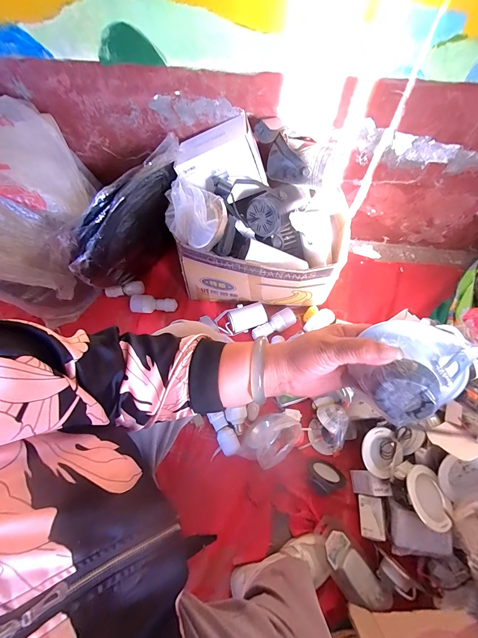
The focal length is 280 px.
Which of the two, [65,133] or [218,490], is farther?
[65,133]

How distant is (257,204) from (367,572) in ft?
2.84

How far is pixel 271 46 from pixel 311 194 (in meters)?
0.33

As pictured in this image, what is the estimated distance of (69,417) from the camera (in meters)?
0.22

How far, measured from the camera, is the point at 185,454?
2.533 ft

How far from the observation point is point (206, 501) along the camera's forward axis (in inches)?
28.85

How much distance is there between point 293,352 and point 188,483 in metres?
0.64

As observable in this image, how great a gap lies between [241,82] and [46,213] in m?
0.59

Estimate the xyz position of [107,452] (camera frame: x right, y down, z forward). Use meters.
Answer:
(-0.126, 0.127, 0.274)

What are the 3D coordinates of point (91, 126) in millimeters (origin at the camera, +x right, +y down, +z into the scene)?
(-426, -559, 787)

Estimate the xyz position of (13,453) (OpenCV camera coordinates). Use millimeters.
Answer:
(-153, 91, 194)

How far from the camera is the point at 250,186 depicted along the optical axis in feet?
2.27

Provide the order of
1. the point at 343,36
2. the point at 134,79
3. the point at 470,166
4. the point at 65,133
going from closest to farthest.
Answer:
the point at 343,36
the point at 134,79
the point at 470,166
the point at 65,133

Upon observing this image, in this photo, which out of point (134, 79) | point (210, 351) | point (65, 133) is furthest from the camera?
point (65, 133)

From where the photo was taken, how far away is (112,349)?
1.044ft

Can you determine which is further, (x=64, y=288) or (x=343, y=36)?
(x=64, y=288)

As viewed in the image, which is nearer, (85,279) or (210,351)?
(210,351)

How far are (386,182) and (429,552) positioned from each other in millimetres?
909

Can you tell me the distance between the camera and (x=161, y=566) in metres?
0.23

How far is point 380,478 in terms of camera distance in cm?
66.3

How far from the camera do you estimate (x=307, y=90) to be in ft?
2.01

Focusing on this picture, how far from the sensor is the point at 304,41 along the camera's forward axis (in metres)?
0.54

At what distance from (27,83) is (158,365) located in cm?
95.6
